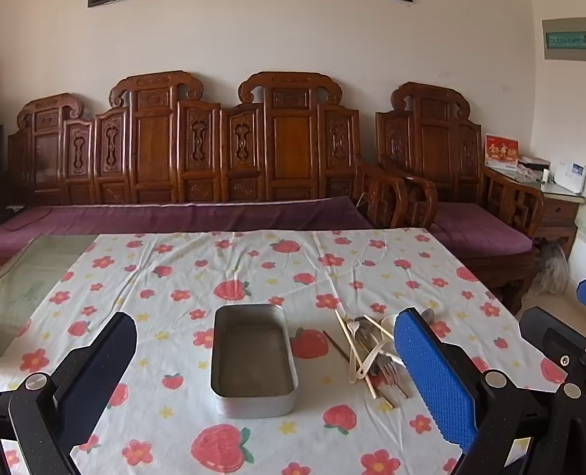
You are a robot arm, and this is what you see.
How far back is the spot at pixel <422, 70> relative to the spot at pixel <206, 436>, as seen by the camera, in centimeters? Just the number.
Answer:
114.8
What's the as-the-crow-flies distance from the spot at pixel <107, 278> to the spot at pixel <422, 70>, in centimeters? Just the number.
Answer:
179.0
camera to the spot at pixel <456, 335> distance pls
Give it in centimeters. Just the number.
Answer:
57.0
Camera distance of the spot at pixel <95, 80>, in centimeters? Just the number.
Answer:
135.3
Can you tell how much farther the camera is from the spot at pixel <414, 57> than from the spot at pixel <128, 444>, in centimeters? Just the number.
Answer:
115.3
